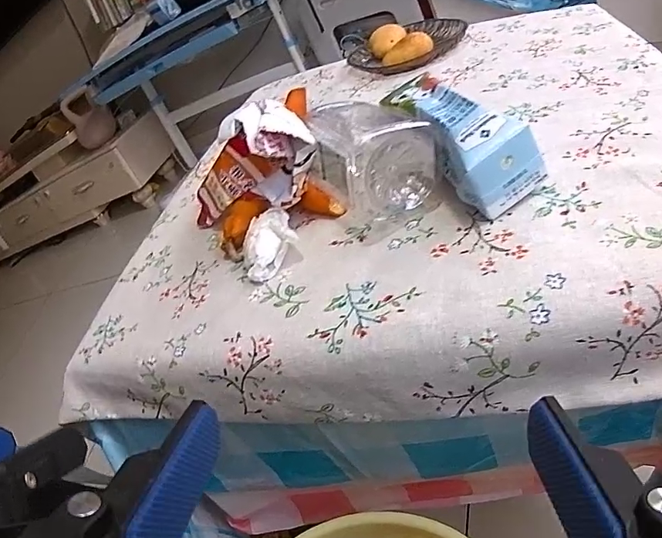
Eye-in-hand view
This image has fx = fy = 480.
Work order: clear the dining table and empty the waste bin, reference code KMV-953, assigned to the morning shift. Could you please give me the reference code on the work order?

It is KMV-953.

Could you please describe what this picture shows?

A gripper with blue-padded fingers faces a table with a floral cloth, holding a clear plastic container, a light blue carton, crumpled wrappers, orange peels and a basket of yellow fruit.

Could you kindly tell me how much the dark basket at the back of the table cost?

I'm sorry, but the photo doesn't show what the basket cost.

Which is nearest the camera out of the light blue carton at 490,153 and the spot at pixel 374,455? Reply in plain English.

Depth-wise, of the light blue carton at 490,153 and the spot at pixel 374,455, the nearer is the light blue carton at 490,153.

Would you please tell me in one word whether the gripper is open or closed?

Open

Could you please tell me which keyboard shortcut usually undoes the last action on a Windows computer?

Ctrl + Z

